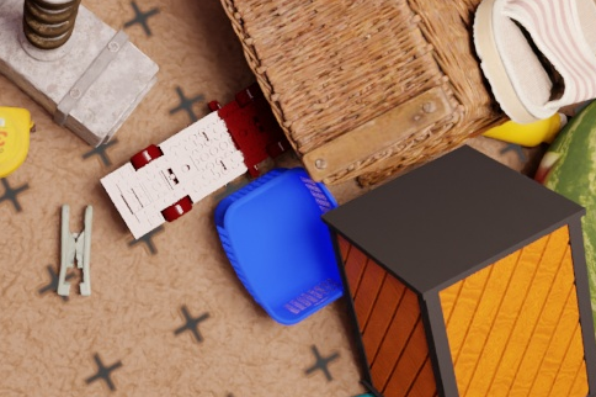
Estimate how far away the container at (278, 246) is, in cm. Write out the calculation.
Endpoints: (249, 182), (325, 307)
Real span ≈ 12.0 cm
Span in pixels = √((325 − 249)² + (307 − 182)²) = 146 px
Focal length ≈ 1130 px
Distance from the camera = focal length × real span ÷ span in pixels = 1130 × 12.0 ÷ 146 = 92.9 cm
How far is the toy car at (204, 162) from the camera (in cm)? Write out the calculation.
Endpoints: (115, 207), (273, 116)
Real span ≈ 15.1 cm
Span in pixels = √((273 − 115)² + (207 − 116)²) = 182 px
Distance from the camera = focal length × real span ÷ span in pixels = 1130 × 15.1 ÷ 182 = 93.8 cm
